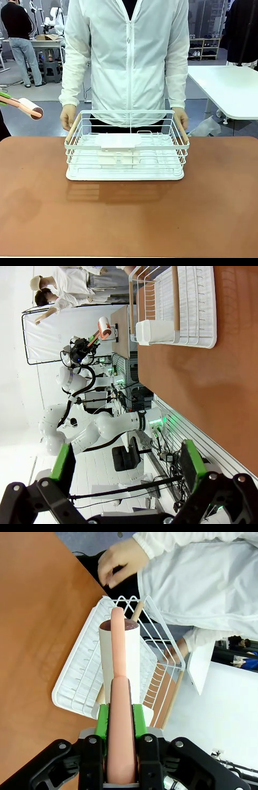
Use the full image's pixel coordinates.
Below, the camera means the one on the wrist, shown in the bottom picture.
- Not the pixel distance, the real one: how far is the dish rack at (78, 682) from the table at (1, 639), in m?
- 0.229 m.
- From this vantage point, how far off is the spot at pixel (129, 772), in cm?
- 8.8 cm.
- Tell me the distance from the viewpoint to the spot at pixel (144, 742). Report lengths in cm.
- 10.0 cm.
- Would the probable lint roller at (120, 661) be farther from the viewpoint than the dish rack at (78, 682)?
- No.
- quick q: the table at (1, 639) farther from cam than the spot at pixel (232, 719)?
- No.
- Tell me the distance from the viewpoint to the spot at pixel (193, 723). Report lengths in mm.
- 1524 mm.
